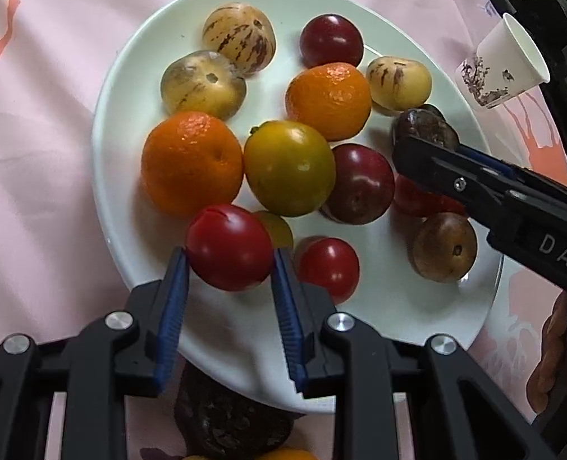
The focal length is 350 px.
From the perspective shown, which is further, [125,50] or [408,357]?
[125,50]

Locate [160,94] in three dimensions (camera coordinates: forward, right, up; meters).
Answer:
(0.153, -0.060, 0.066)

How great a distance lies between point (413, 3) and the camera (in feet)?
0.965

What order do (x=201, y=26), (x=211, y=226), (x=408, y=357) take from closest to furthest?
(x=408, y=357), (x=211, y=226), (x=201, y=26)

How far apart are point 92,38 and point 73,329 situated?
0.532ft

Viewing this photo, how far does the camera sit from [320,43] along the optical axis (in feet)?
0.612

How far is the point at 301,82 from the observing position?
0.162 meters

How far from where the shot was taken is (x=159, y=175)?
0.126 meters

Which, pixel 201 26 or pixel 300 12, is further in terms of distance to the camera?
pixel 300 12

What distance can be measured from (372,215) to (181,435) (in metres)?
0.140

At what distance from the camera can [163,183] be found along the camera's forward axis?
12.6 centimetres

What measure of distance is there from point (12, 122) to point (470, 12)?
0.515 meters

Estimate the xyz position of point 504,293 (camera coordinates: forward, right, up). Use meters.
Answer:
(0.244, 0.186, -0.060)

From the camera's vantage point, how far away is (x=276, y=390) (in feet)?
0.420

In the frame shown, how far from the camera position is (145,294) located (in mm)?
92

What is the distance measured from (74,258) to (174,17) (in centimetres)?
13.4

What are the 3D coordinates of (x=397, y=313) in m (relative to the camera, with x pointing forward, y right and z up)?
(0.190, 0.067, -0.050)

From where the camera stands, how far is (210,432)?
0.126 metres

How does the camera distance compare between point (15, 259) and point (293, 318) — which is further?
point (15, 259)

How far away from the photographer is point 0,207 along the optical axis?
4.75 inches

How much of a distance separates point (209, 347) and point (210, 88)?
112mm

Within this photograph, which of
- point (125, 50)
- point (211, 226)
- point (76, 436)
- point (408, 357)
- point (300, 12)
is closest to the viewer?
point (76, 436)

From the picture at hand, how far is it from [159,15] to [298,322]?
0.522 feet
